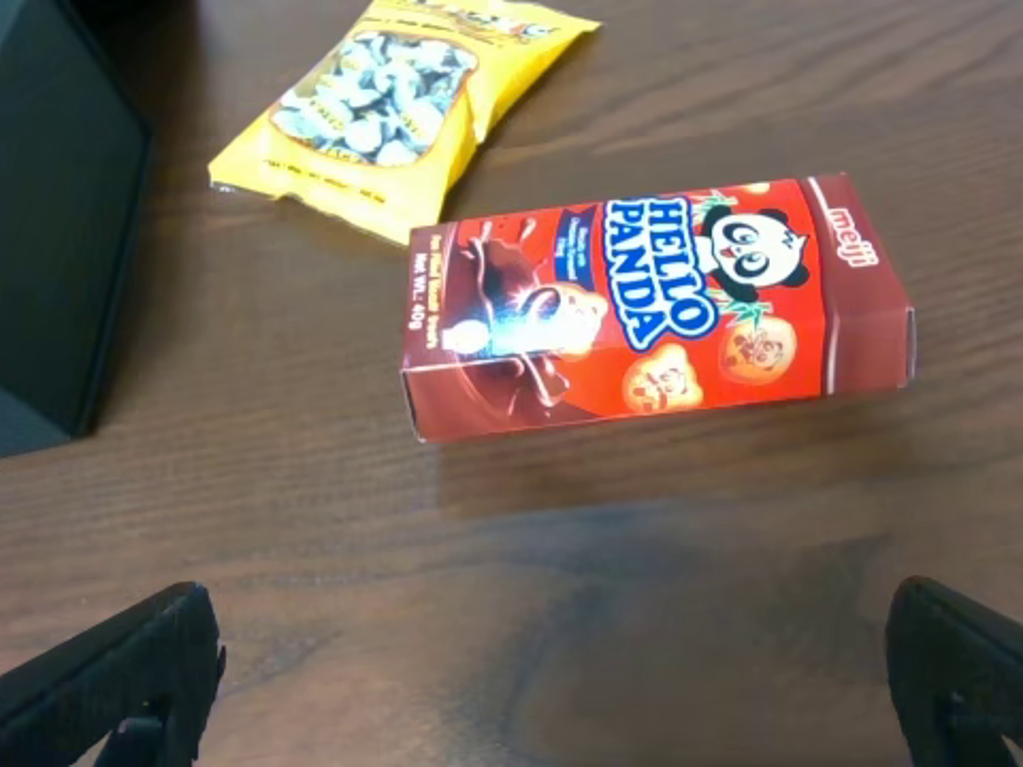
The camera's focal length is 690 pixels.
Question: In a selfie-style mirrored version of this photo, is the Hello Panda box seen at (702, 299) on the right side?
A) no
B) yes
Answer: A)

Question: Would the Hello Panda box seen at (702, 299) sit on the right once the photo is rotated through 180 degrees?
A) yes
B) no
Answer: B)

